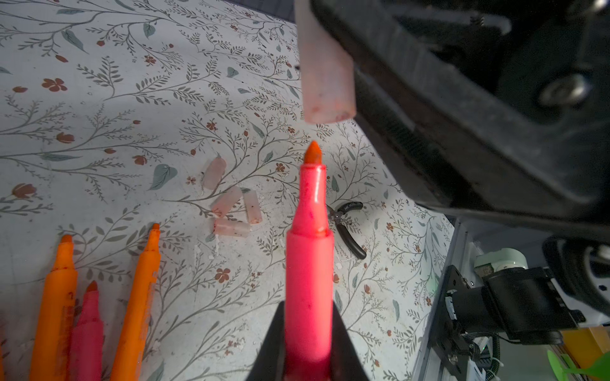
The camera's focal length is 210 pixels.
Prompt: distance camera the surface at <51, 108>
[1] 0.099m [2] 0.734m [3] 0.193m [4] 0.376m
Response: 3

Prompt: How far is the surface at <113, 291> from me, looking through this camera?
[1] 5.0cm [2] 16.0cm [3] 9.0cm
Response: 2

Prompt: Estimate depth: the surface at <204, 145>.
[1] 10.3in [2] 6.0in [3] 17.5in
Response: 1

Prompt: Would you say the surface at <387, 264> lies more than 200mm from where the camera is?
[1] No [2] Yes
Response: 2

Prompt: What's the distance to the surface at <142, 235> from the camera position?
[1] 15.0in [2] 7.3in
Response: 2

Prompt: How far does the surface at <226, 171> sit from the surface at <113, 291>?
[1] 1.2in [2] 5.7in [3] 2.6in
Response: 2

